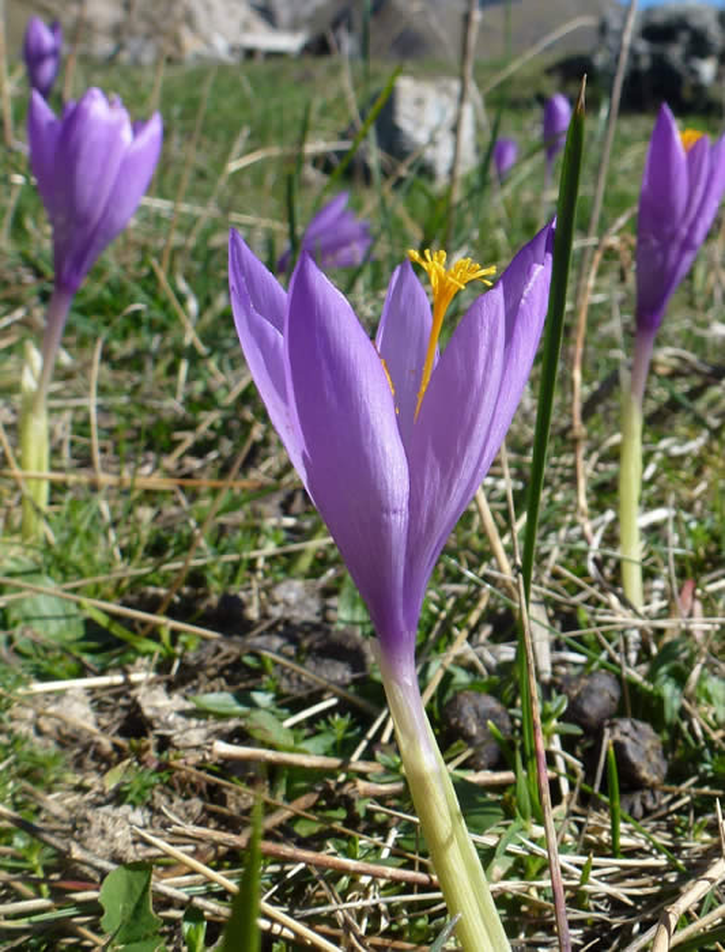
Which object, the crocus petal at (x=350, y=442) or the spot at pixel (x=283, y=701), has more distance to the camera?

The spot at pixel (x=283, y=701).

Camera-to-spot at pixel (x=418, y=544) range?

6.4 inches.

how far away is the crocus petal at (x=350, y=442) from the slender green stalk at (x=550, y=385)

1.1 inches.

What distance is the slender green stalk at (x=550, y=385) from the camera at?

6.5 inches.

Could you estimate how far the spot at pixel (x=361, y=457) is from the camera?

6.0 inches.

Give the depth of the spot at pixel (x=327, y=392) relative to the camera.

6.0 inches.

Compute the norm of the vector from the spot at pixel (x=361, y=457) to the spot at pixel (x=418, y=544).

0.6 inches.

